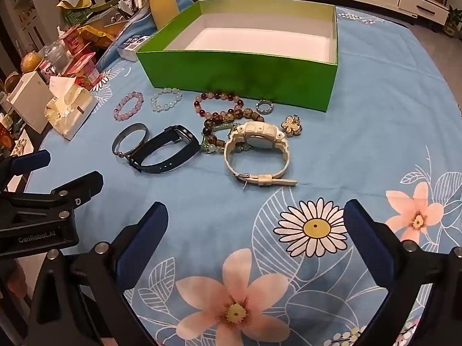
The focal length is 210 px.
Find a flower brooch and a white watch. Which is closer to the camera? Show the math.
Flower brooch: pixel (291, 126), depth ≈ 23.2 cm
White watch: pixel (262, 135), depth ≈ 19.9 cm
Compare the depths: 19.9 < 23.2
Answer: white watch
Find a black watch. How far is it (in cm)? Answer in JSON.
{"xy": [175, 134], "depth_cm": 23.1}
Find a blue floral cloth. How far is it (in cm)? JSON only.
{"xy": [253, 275], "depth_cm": 15.9}
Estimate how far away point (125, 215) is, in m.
0.19
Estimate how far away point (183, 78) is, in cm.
27.5
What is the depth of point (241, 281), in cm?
15.7
